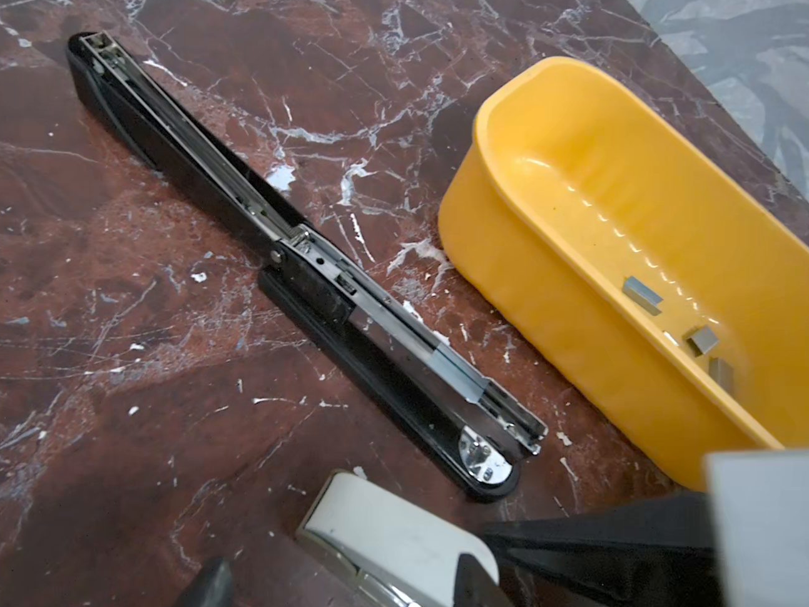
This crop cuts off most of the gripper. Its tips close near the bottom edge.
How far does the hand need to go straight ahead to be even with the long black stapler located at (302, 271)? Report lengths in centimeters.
11.8

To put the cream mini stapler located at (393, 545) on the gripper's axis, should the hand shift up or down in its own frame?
down

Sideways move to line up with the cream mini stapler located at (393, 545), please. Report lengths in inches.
0.7 right

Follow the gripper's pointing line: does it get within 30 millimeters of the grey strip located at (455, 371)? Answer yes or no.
No

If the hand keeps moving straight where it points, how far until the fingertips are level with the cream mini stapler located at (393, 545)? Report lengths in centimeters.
3.0

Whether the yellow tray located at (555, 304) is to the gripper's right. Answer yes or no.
Yes

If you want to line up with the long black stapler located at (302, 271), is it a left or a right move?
left

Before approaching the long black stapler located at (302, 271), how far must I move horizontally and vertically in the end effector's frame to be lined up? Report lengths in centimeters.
1.5 left; 2.9 up

